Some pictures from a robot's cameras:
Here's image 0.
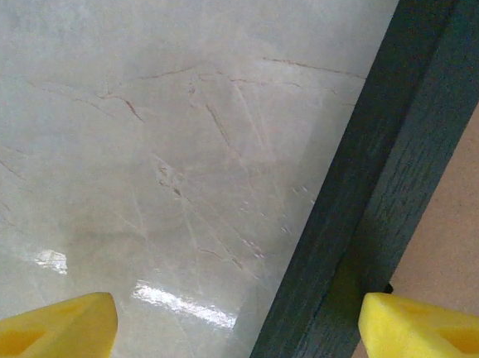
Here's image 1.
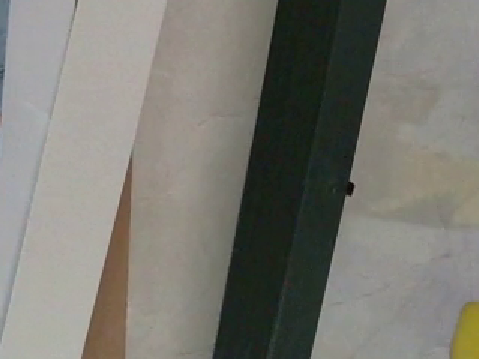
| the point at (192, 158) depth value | 0.177 metres |
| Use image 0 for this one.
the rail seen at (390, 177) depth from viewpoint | 0.083 metres |
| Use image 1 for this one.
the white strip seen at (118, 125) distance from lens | 0.156 metres |
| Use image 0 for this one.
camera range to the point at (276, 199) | 0.107 metres |
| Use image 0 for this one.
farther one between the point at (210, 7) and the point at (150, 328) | the point at (150, 328) |
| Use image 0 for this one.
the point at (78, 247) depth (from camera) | 0.099 metres |
